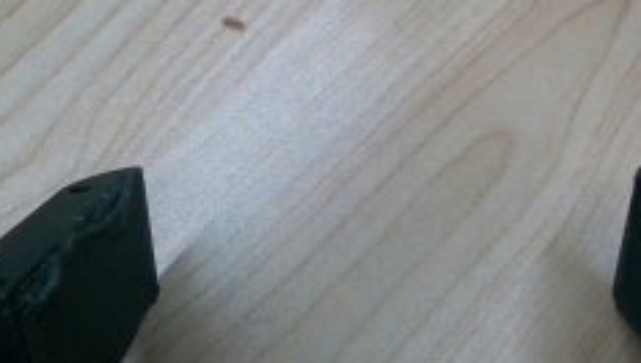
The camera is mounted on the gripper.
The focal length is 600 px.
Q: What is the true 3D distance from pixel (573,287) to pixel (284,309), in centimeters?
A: The distance is about 5.0 centimeters.
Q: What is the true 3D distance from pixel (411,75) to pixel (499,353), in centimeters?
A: The distance is about 5.7 centimeters.
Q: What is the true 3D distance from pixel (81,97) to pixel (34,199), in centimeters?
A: The distance is about 2.3 centimeters.
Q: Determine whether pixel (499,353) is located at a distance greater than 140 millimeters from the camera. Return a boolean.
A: False
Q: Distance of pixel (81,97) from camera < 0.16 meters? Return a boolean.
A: True
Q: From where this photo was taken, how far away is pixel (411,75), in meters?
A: Roughly 0.122 meters.
